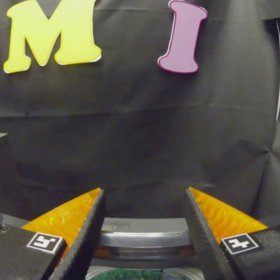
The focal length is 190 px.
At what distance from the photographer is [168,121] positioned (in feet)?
1.73

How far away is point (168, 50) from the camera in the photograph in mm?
451

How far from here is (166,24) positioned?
0.42 metres

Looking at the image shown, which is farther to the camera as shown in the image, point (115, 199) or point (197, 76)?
point (115, 199)

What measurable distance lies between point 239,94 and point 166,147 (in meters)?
0.28

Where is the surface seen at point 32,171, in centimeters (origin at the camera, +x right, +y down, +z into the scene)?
(-36.2, 13.1, 55.9)

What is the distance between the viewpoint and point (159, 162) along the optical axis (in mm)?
568

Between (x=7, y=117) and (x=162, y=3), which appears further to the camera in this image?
(x=7, y=117)

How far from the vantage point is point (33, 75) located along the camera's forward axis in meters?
0.46

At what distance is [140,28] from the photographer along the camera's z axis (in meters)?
0.42

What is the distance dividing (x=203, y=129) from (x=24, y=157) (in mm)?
578

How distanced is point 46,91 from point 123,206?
19.20 inches

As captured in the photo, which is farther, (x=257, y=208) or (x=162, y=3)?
(x=257, y=208)

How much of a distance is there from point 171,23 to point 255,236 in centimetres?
54.9

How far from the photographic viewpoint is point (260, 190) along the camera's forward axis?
52.2 cm

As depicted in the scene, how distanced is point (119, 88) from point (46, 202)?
528 millimetres

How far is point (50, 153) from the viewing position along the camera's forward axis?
54.3 cm

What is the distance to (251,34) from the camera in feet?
1.31

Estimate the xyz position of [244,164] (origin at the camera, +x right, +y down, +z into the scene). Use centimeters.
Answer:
(32.4, 9.8, 52.6)

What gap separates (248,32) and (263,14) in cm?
10.8

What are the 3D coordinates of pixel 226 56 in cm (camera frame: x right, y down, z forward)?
(24.9, -26.9, 45.2)
